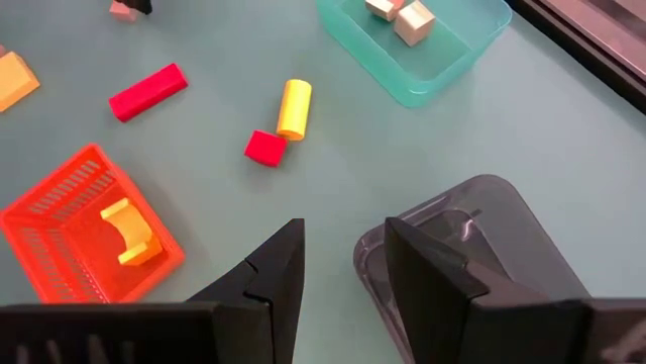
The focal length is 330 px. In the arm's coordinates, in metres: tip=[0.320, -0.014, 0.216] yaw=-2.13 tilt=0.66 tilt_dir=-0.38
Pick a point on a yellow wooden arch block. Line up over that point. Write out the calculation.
Yellow wooden arch block: pixel (122, 213)
Where the gripper would land: (363, 265)
Gap right in the image ≈ -0.239 m
Gap up in the image ≈ 0.049 m
Image right, in the arm's axes = (cos(yaw), sin(yaw)) = (cos(-2.13), sin(-2.13)) = (-0.531, -0.848)
Image up, in the arm's axes = (-sin(yaw), cos(yaw)) = (0.848, -0.531)
Move = gap right * image right + gap up * image up = -0.239 * (-0.531, -0.848) + 0.049 * (0.848, -0.531) = (0.168, 0.177) m
Target = tip + move = (0.320, -0.014) + (0.168, 0.177) = (0.488, 0.163) m
Distance to move = sqrt(0.168^2 + 0.177^2) = 0.244 m
Already lined up (within 0.02 m)? 0.244 >= 0.02, so no
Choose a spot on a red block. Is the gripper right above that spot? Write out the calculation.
Red block: pixel (159, 85)
Where the gripper would land: (363, 265)
Gap right in the image ≈ -0.232 m
Gap up in the image ≈ 0.205 m
Image right, in the arm's axes = (cos(yaw), sin(yaw)) = (cos(-2.13), sin(-2.13)) = (-0.531, -0.848)
Image up, in the arm's axes = (-sin(yaw), cos(yaw)) = (0.848, -0.531)
Move = gap right * image right + gap up * image up = -0.232 * (-0.531, -0.848) + 0.205 * (0.848, -0.531) = (0.297, 0.088) m
Target = tip + move = (0.320, -0.014) + (0.297, 0.088) = (0.617, 0.074) m
Distance to move = sqrt(0.297^2 + 0.088^2) = 0.310 m
Lined up (within 0.02 m)? 0.310 >= 0.02, so no
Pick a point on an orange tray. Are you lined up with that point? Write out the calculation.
Orange tray: pixel (68, 246)
Where the gripper would land: (363, 265)
Gap right in the image ≈ -0.312 m
Gap up in the image ≈ 0.018 m
Image right, in the arm's axes = (cos(yaw), sin(yaw)) = (cos(-2.13), sin(-2.13)) = (-0.531, -0.848)
Image up, in the arm's axes = (-sin(yaw), cos(yaw)) = (0.848, -0.531)
Move = gap right * image right + gap up * image up = -0.312 * (-0.531, -0.848) + 0.018 * (0.848, -0.531) = (0.181, 0.255) m
Target = tip + move = (0.320, -0.014) + (0.181, 0.255) = (0.501, 0.241) m
Distance to move = sqrt(0.181^2 + 0.255^2) = 0.313 m
Lined up (within 0.02 m)? 0.313 >= 0.02, so no
